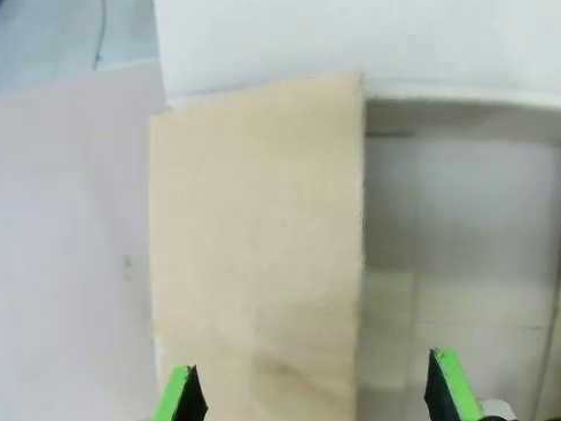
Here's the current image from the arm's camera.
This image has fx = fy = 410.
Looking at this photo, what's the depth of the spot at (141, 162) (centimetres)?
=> 33.0
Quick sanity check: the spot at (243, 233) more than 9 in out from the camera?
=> No
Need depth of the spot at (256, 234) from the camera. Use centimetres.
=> 16.9
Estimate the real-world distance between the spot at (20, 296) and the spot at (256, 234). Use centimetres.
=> 36.6
